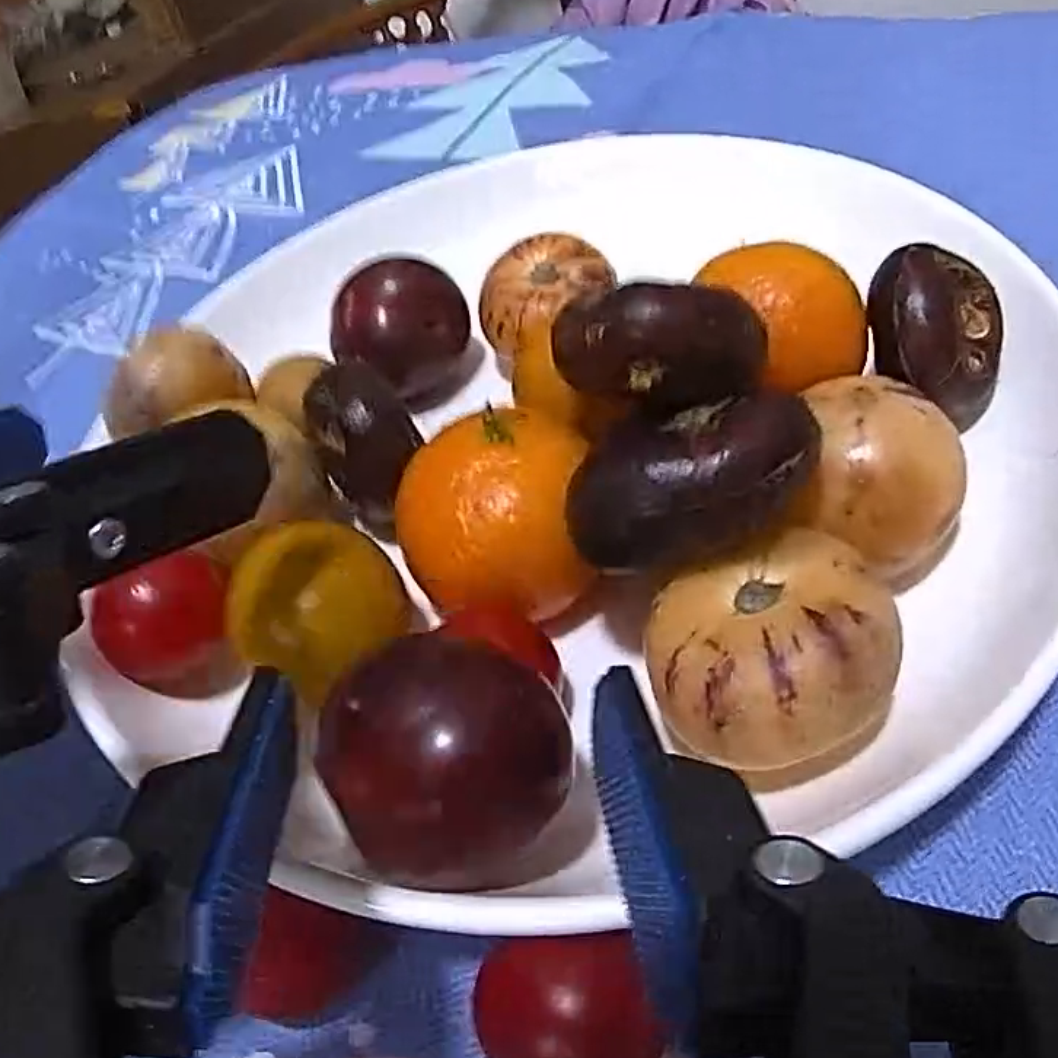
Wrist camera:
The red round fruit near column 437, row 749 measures 0.037 metres across.
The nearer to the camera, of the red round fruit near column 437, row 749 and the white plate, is the red round fruit.
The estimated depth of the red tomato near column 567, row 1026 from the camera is 0.111 metres.
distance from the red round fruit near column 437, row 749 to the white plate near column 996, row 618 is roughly 0.106 metres
